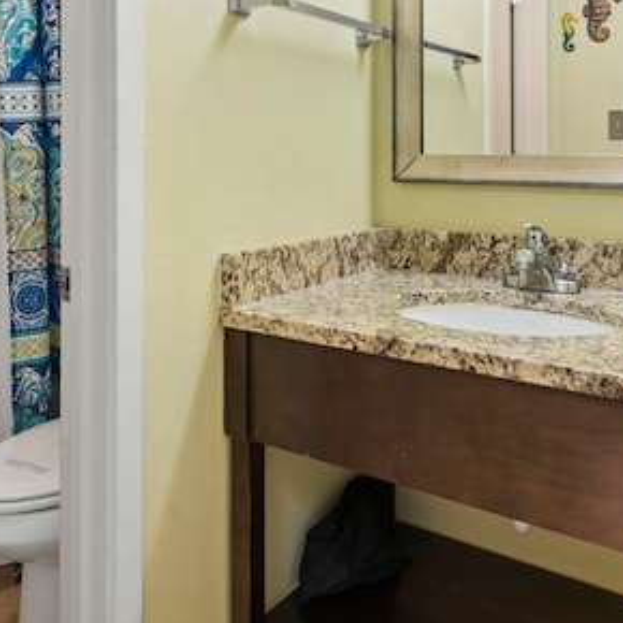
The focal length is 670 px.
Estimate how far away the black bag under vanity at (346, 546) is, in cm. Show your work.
Endpoints: (354, 476), (354, 590)
Actual size ≈ 23.4 cm
Size in pixels = 590 − 476 = 114 px
Depth = focal length × actual size / size in pixels = 670 × 23.4 / 114 = 137.5 cm
